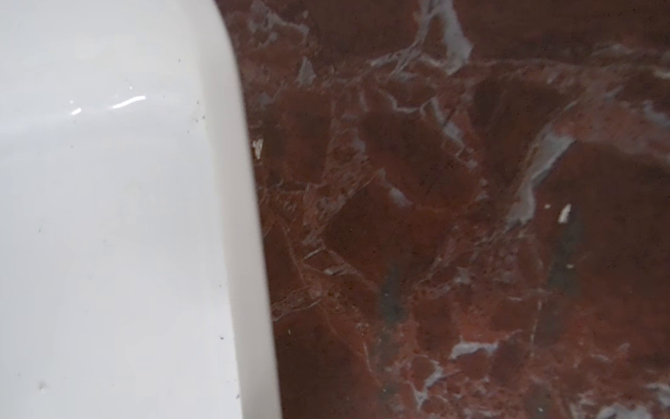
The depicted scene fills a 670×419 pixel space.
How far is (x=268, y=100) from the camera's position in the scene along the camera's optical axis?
0.530 feet

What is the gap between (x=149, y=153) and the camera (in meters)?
0.155

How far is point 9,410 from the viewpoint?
0.486 ft

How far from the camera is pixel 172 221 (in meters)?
0.153

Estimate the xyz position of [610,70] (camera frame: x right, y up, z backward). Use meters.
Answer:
(0.081, 0.038, -0.160)

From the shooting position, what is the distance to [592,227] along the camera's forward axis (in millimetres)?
157

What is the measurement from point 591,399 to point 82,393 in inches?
7.17

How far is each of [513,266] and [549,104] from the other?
0.049 meters

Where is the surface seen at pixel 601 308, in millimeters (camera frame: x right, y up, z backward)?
(82, -31, -155)

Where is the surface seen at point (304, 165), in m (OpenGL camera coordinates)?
(-0.013, 0.014, -0.160)

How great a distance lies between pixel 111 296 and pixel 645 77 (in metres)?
0.190

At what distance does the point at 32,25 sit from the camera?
110 mm

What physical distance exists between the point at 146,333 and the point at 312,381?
0.065m

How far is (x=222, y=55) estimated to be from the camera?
0.080m

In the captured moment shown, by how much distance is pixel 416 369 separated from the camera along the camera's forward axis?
15.4 cm

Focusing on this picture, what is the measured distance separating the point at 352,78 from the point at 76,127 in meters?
0.105

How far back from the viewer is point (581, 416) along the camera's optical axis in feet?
0.499

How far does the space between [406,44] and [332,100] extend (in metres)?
0.029
